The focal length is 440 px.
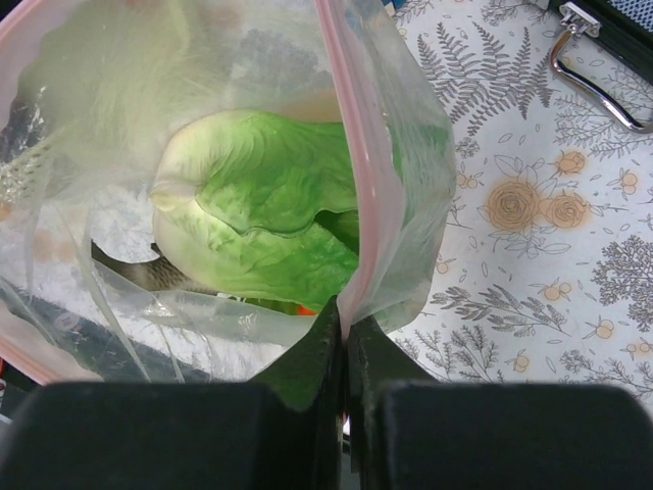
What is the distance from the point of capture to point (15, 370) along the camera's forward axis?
1.657 ft

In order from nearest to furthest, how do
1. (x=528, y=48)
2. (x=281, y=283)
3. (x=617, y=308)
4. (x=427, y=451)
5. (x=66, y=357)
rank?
(x=427, y=451)
(x=66, y=357)
(x=281, y=283)
(x=617, y=308)
(x=528, y=48)

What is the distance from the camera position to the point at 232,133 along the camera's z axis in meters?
0.172

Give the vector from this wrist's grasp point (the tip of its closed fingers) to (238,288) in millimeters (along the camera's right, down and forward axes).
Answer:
(-41, -3, 26)

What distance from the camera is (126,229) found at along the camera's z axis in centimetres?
17.4

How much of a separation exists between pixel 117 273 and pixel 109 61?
75 millimetres

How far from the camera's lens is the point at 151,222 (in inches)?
7.06

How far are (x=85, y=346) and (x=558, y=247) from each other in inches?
13.14

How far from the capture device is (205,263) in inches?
6.88

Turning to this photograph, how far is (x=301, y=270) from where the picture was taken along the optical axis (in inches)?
6.72

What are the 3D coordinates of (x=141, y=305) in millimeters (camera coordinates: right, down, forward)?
(-70, 23, 170)

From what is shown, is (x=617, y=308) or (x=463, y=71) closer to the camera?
(x=617, y=308)

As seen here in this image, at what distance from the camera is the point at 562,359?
342mm

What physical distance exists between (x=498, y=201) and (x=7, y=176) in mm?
330

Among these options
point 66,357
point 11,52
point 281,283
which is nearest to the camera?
point 11,52

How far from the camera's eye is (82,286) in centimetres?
15.9

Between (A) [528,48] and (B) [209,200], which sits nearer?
(B) [209,200]

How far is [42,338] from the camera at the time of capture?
5.68 inches

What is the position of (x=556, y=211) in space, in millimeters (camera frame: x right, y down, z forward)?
(187, -27, 348)

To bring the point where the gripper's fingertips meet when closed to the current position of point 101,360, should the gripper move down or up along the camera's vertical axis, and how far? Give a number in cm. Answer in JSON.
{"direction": "down", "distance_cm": 2.0}

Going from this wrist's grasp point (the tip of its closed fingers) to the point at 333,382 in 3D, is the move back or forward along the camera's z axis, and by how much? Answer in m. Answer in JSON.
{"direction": "back", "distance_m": 0.072}

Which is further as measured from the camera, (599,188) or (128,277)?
(599,188)

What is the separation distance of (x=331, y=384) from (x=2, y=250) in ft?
0.393

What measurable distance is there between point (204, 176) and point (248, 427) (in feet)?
0.505

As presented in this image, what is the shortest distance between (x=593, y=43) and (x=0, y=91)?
39.4cm

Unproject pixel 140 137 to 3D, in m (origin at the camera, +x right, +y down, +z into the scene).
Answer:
(-0.069, -0.040, 0.167)

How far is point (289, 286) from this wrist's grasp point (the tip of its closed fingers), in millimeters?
31
